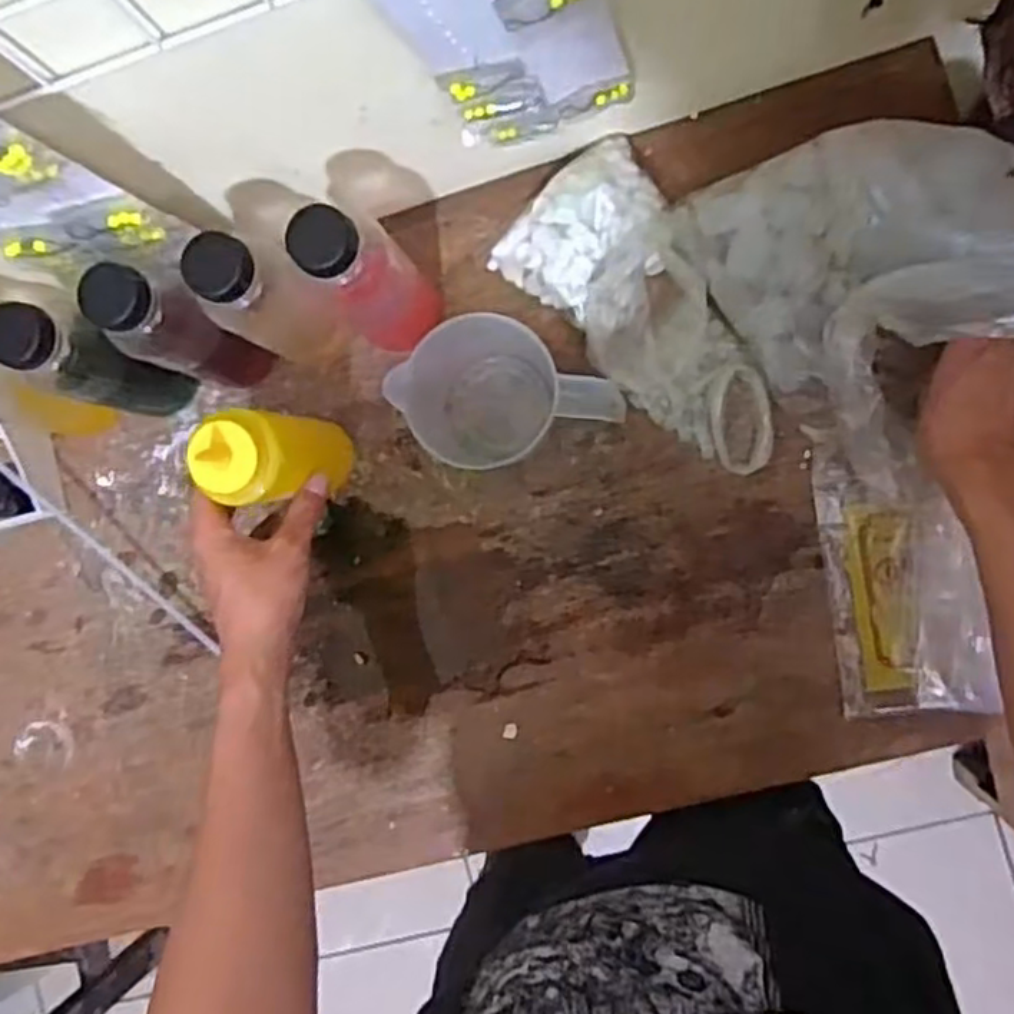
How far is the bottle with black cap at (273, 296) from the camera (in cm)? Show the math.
Endpoints: (187, 243), (339, 347)
Real size ≈ 12.6 cm
Apparent size = √((339 - 187)² + (347 - 243)²) = 184 px
Focal length ≈ 900 px
Depth = focal length × real size / apparent size = 900 × 12.6 / 184 = 61.6 cm
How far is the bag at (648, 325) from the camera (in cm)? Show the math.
Endpoints: (519, 213), (772, 454)
Real size ≈ 25.4 cm
Apparent size = √((772 - 519)² + (454 - 213)²) = 349 px
Depth = focal length × real size / apparent size = 900 × 25.4 / 349 = 65.5 cm
